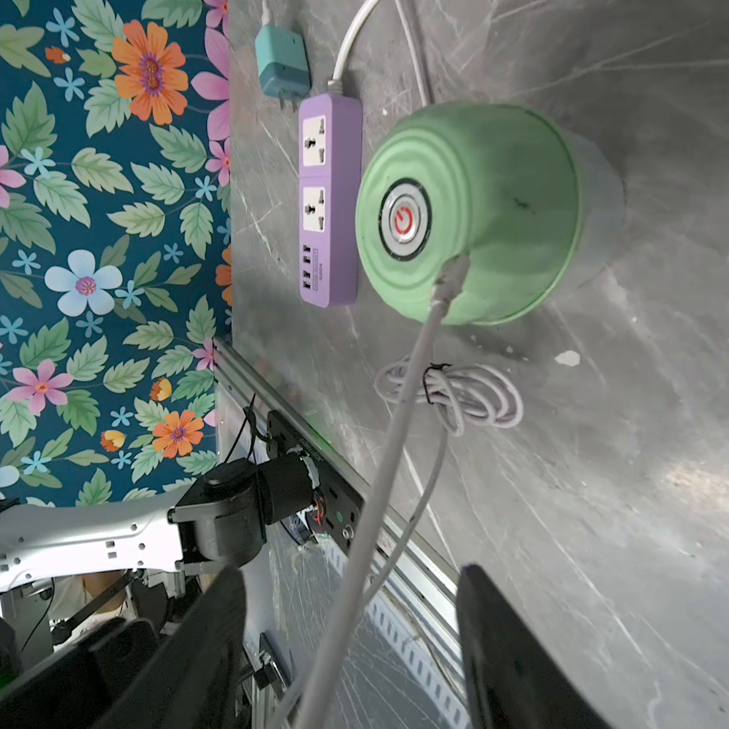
### Say the move that gets the fingers lined up with the mint green cordless meat grinder located at (x=475, y=208). Use metres.
0.046 metres right and 0.067 metres up, then it's aligned.

### Along the approach direction, how far is the mint green cordless meat grinder located at (x=475, y=208) past the fingertips, in metres?
About 0.086 metres along the axis.

